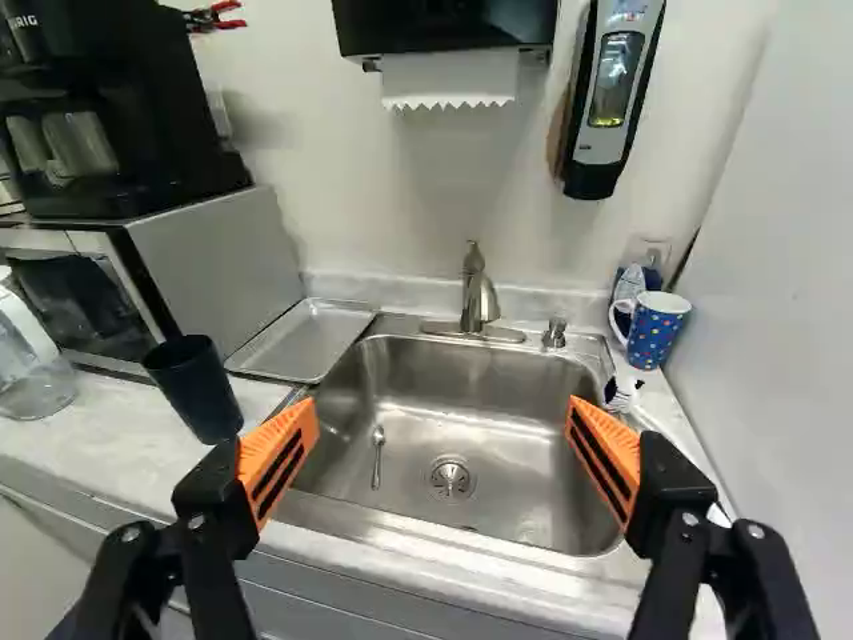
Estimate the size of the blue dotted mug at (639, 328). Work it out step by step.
True size ≈ 13.9 cm
Edge pixels: (626, 355), (658, 292)
Size in the image = √((658 − 626)² + (355 − 292)²) = 71 px
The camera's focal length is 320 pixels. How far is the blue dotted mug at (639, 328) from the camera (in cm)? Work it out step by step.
Depth = focal length × true size ÷ size in the image = 320 × 13.9 ÷ 71 = 62.6 cm
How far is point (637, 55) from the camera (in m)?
0.46
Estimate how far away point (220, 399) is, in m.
0.49
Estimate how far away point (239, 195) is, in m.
0.65
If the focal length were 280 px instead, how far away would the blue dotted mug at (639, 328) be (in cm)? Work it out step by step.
Depth = focal length × true size ÷ size in the image = 280 × 13.9 ÷ 71 = 54.8 cm
